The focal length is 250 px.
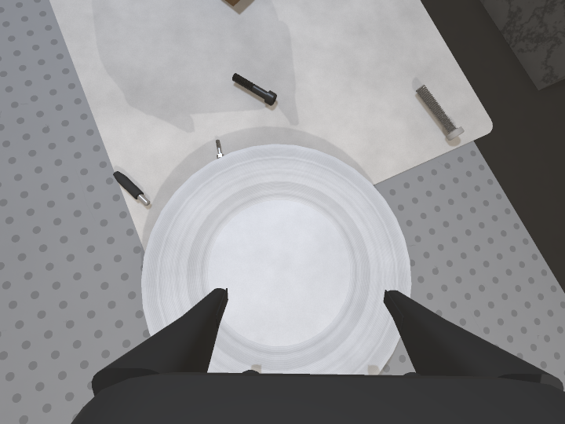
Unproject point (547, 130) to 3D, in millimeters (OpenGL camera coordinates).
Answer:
(1063, 326, -1005)

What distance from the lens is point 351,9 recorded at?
0.932ft

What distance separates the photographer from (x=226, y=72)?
0.843 feet

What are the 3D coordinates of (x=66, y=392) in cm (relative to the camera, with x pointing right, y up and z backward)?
(-17.2, -14.3, -19.9)

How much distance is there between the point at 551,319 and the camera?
24.5 cm

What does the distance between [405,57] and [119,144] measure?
1.026ft

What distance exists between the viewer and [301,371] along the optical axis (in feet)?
0.68

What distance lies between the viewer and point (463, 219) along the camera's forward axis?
10.01 inches

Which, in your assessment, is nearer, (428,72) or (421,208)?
(421,208)

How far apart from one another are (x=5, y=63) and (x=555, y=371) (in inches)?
23.60

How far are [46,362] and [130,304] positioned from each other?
74 mm

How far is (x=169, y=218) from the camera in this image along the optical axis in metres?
0.21

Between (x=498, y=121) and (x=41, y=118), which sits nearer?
(x=41, y=118)

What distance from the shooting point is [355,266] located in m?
0.23

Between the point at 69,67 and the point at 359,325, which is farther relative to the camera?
the point at 69,67

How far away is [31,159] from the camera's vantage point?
0.23m

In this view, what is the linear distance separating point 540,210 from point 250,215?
48.33 inches
